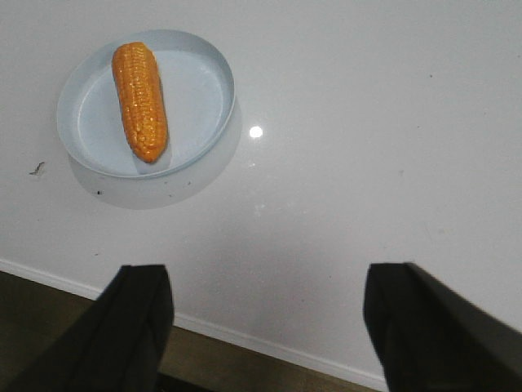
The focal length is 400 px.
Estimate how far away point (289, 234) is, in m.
0.36
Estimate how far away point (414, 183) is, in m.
0.37
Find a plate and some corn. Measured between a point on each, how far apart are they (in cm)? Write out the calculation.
Plate: pixel (194, 71), depth ≈ 44.5 cm
Corn: pixel (134, 67), depth ≈ 39.7 cm
Offset in the image plane ≈ 5.2 cm
Depth offset = 44.5 − 39.7 = 4.8 cm
Straight-line distance = √(offset in the image plane² + depth offset²) = √(5.2² + 4.8²) = 7.1 cm
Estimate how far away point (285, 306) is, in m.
0.33
